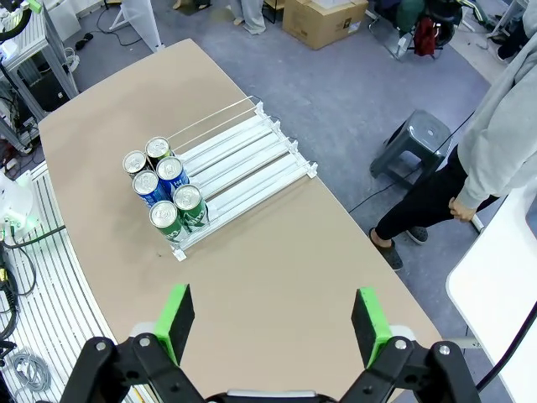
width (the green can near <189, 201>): 49 mm
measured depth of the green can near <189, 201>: 534 mm
